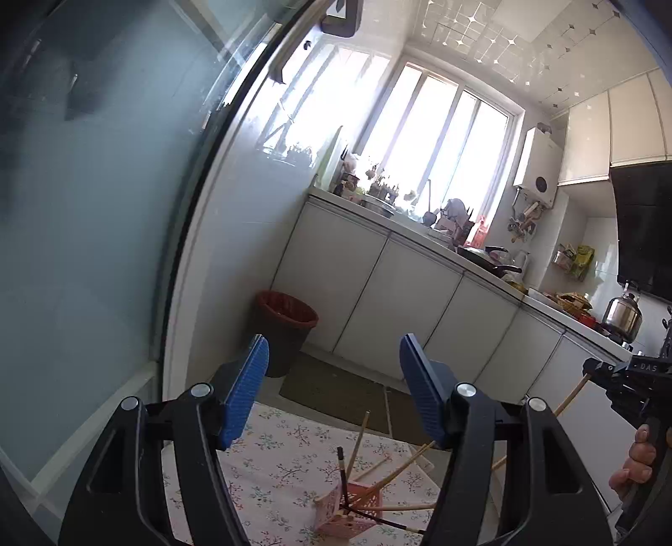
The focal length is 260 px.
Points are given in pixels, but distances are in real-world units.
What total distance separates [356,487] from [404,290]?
934 millimetres

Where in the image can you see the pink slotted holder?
(349, 510)

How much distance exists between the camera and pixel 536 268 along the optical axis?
1.39 metres

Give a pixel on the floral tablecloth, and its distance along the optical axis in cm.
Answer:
(277, 462), 38.9 cm

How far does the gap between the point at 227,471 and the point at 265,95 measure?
56.3 centimetres

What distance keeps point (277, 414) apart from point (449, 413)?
545mm

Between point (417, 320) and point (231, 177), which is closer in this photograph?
point (231, 177)

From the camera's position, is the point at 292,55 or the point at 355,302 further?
the point at 355,302

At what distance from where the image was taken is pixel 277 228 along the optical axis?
939 mm

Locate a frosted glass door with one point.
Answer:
[84,210]

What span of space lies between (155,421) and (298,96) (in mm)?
692

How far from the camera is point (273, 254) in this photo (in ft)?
3.38

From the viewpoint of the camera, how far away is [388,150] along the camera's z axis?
5.511ft

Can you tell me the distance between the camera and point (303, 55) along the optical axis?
23.8 centimetres

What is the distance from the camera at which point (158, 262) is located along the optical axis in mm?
232

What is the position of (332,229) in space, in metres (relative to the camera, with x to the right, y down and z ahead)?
(-0.018, -0.201, 1.142)

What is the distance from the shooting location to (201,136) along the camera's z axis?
0.664 feet

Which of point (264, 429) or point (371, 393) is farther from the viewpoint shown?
point (371, 393)

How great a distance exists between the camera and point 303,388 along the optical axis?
1.03 meters

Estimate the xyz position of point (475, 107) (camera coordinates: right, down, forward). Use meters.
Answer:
(1.124, -1.345, 1.541)
